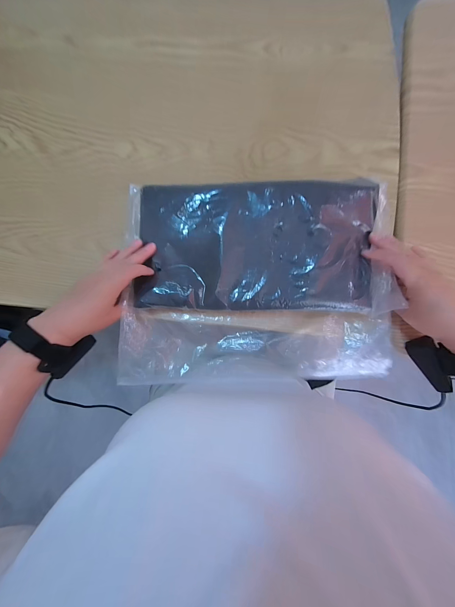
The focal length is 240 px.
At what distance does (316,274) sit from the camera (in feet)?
1.024

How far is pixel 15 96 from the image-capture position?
41.3 centimetres

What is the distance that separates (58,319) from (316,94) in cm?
51.6

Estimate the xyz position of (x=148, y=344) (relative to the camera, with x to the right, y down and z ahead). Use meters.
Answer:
(-0.116, 0.061, 0.340)

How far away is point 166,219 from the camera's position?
327mm

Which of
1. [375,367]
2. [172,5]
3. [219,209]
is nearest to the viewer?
[219,209]

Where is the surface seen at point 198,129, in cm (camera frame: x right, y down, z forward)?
(-4.7, -27.9, 39.5)

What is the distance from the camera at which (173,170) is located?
39.7cm

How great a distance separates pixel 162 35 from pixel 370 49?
0.348 meters

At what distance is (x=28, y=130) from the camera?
402 mm

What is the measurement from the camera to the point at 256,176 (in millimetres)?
384

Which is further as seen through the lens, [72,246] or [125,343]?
[72,246]

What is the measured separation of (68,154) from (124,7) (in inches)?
11.23

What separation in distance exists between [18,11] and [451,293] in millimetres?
832

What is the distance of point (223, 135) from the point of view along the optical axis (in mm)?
394

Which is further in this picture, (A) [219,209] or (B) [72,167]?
(B) [72,167]

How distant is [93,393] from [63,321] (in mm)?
214

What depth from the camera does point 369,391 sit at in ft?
1.612

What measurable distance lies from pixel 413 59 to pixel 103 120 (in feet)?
1.670

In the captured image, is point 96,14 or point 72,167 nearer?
point 72,167

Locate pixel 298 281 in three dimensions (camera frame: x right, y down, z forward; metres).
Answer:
(0.091, -0.028, 0.314)

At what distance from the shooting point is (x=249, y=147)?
0.394 metres

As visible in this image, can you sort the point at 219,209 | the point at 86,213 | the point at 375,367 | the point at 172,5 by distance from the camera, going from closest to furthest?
1. the point at 219,209
2. the point at 375,367
3. the point at 86,213
4. the point at 172,5
